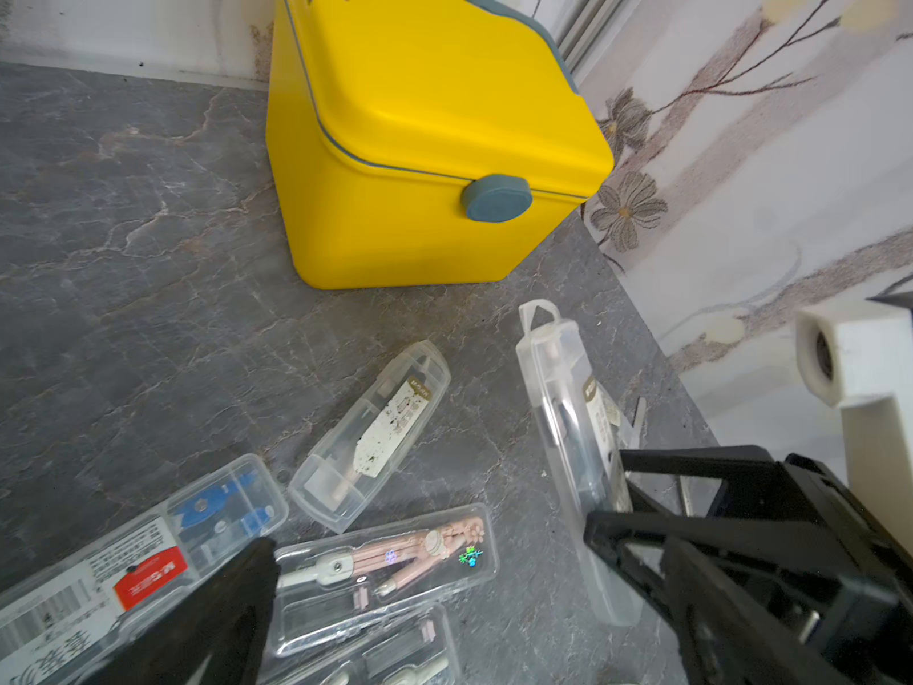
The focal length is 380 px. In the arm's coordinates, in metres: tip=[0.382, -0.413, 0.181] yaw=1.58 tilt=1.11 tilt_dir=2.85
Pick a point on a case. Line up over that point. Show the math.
Case: at (359, 576)
Going straight down, the gripper lands at: (324, 575)
Gap right in the image ~ 0.021 m
Gap up in the image ~ 0.000 m
Image right, in the arm's axes = (cos(yaw), sin(yaw)) = (cos(1.58), sin(1.58)) = (-0.009, 1.000)
Image up, in the arm's axes = (-sin(yaw), cos(yaw)) = (-1.000, -0.009)
Move = gap right * image right + gap up * image up = 0.021 * (-0.009, 1.000) + 0.000 * (-1.000, -0.009) = (0.000, 0.021) m
Goal = tip + move = (0.382, -0.413) + (0.000, 0.021) = (0.382, -0.392) m
Length of the move = sqrt(0.000**2 + 0.021**2) = 0.021 m
Lined up before the move (within 0.02 m)? 0.021 >= 0.02, so no
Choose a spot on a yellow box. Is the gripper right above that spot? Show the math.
Yellow box: at (432, 122)
Going straight down, the gripper lands at: (324, 575)
Gap right in the image ~ -0.016 m (as if seen from straight overhead; perspective puts the point's pixel right of the landing spot)
Gap up in the image ~ 0.173 m
Image right, in the arm's axes = (cos(yaw), sin(yaw)) = (cos(1.58), sin(1.58)) = (-0.009, 1.000)
Image up, in the arm's axes = (-sin(yaw), cos(yaw)) = (-1.000, -0.009)
Move = gap right * image right + gap up * image up = -0.016 * (-0.009, 1.000) + 0.173 * (-1.000, -0.009) = (-0.173, -0.018) m
Goal = tip + move = (0.382, -0.413) + (-0.173, -0.018) = (0.209, -0.431) m
Length of the move = sqrt((-0.173)**2 + (-0.018)**2) = 0.174 m
Lined up (within 0.02 m)? 0.174 >= 0.02, so no
